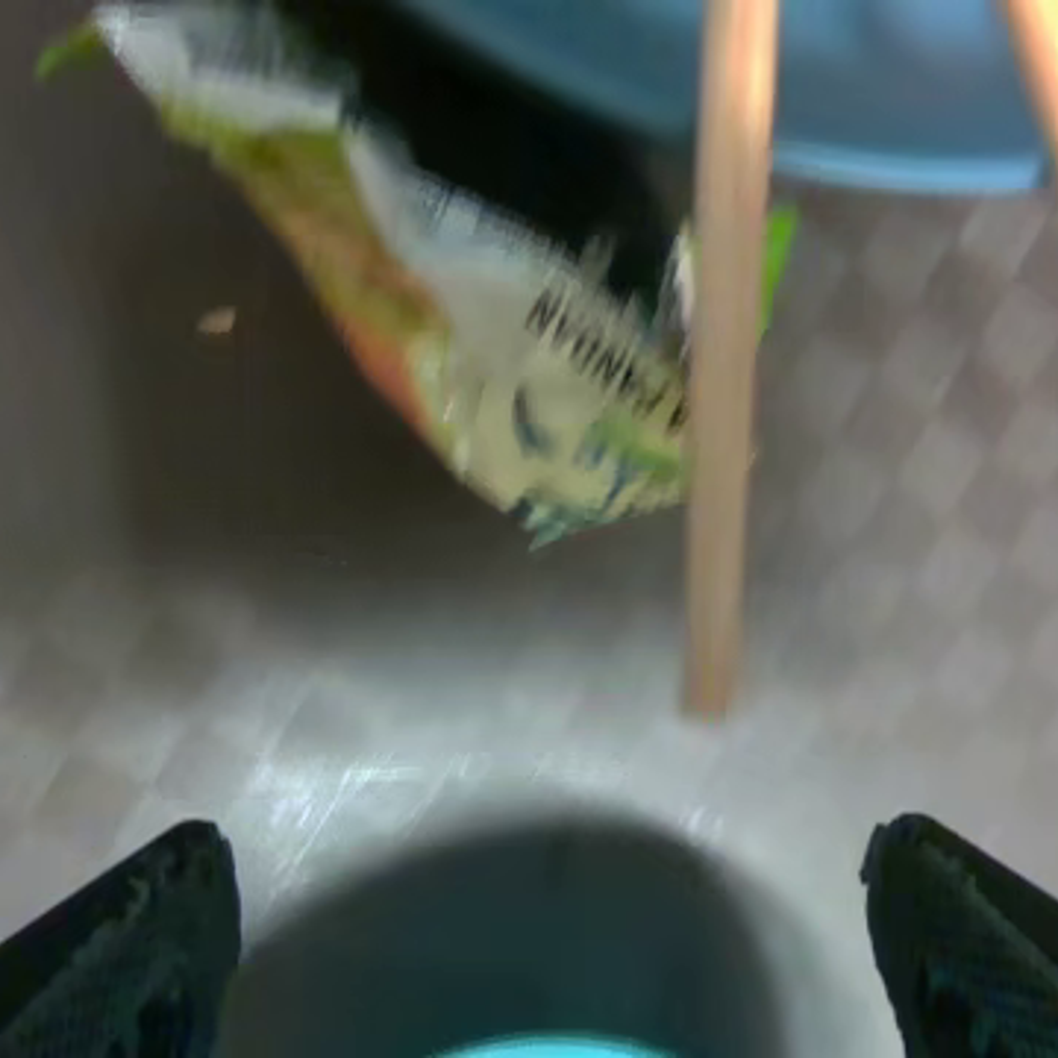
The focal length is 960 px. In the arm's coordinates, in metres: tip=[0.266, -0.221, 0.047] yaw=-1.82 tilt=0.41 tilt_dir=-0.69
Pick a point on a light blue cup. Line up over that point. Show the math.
Light blue cup: at (912, 60)
Spot straight below the gripper: (477, 721)
Offset right in the image: about 0.064 m
Offset up in the image: about 0.100 m
Image right, in the arm's axes = (cos(yaw), sin(yaw)) = (cos(-1.82), sin(-1.82)) = (-0.247, -0.969)
Image up, in the arm's axes = (-sin(yaw), cos(yaw)) = (0.969, -0.247)
Move = offset right * image right + offset up * image up = 0.064 * (-0.247, -0.969) + 0.100 * (0.969, -0.247) = (0.081, -0.087) m
Goal = tip + move = (0.266, -0.221) + (0.081, -0.087) = (0.347, -0.308) m
Distance to move = sqrt(0.081^2 + (-0.087)^2) = 0.119 m
Lined up before moving (within 0.02 m)? 0.119 >= 0.02, so no
